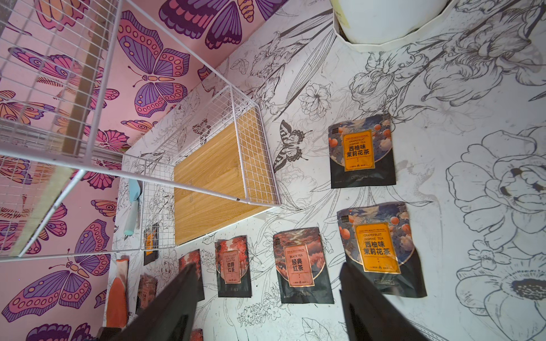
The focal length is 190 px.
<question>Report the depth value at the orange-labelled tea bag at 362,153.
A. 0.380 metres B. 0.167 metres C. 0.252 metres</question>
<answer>C.</answer>
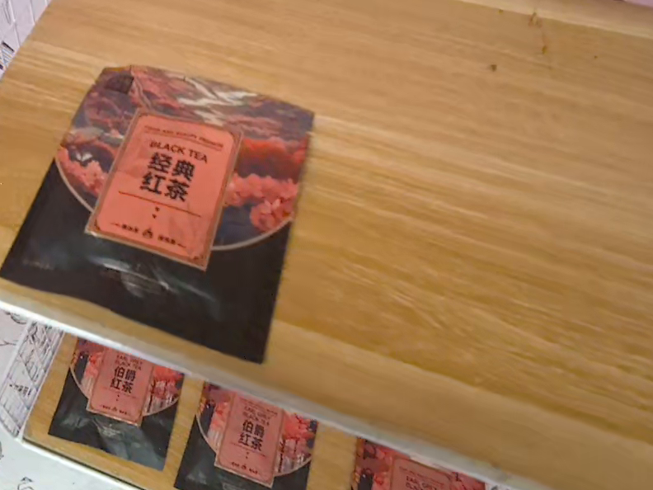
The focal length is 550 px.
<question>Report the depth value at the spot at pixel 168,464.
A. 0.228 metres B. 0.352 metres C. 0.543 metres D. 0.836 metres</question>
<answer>B.</answer>
